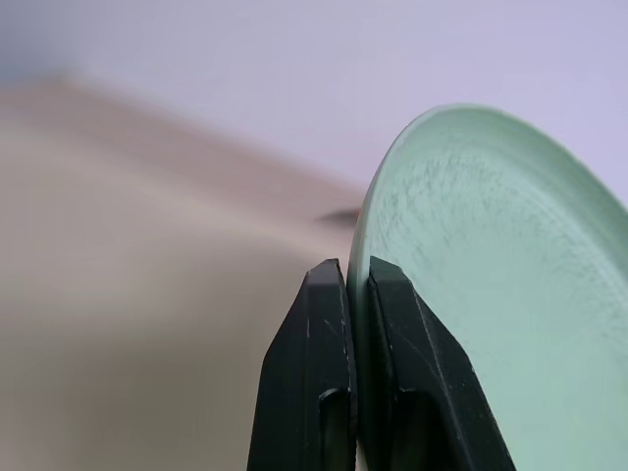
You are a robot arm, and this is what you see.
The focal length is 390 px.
Between the point at (416, 349) and the point at (493, 146), the nearer to the camera turns out to be the point at (416, 349).
Of the point at (434, 219) and the point at (527, 257), the shallower in depth is the point at (434, 219).
The camera depth at the point at (430, 207) is 14 cm.
